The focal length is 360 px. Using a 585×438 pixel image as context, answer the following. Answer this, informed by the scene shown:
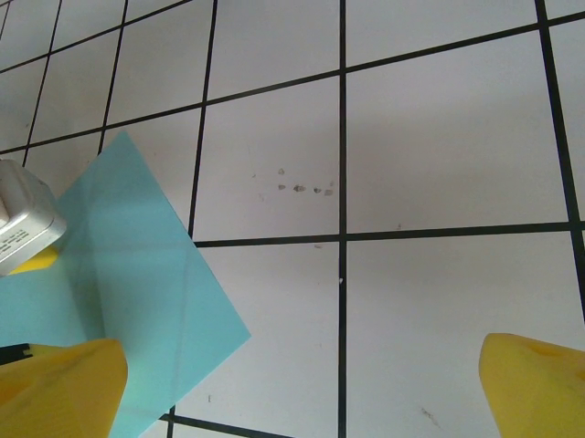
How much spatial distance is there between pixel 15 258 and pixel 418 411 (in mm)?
207

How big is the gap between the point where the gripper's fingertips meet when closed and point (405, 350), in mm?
89

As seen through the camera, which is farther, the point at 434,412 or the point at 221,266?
the point at 221,266

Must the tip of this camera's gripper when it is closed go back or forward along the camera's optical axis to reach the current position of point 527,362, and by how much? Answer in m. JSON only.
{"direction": "back", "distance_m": 0.019}

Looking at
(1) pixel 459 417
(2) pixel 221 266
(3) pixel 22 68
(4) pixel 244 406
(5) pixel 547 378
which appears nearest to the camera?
(5) pixel 547 378

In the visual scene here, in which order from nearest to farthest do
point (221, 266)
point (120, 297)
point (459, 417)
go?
point (459, 417) → point (221, 266) → point (120, 297)

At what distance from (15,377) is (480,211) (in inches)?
6.82

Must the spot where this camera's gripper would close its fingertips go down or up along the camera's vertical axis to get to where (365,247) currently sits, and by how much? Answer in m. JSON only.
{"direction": "up", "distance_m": 0.022}

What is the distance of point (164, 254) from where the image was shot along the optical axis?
0.765ft

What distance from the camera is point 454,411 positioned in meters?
0.150

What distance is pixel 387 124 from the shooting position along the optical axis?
19.3 centimetres

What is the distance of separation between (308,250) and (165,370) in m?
0.112

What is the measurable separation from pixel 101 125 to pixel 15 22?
229 mm

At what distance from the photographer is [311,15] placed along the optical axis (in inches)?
9.10

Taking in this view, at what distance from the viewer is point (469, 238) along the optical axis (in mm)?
164

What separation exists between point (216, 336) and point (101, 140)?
7.48 inches

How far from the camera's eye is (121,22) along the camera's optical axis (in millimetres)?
315

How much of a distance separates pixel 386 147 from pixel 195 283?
0.445 ft

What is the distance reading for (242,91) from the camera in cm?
23.9

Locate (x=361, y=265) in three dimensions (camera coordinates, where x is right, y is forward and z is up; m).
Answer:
(0.035, 0.181, -0.021)

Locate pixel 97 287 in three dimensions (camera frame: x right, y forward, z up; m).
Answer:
(-0.136, 0.251, -0.046)

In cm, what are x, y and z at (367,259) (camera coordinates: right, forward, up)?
(3.8, 18.0, -1.8)

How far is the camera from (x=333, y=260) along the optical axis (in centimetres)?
18.7

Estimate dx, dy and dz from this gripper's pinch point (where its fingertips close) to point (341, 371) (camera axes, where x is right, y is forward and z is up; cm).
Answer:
(2.2, 8.0, -3.7)

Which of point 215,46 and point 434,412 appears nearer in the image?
point 434,412

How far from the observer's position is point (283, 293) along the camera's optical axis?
0.636 feet

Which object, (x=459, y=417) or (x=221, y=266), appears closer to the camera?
(x=459, y=417)
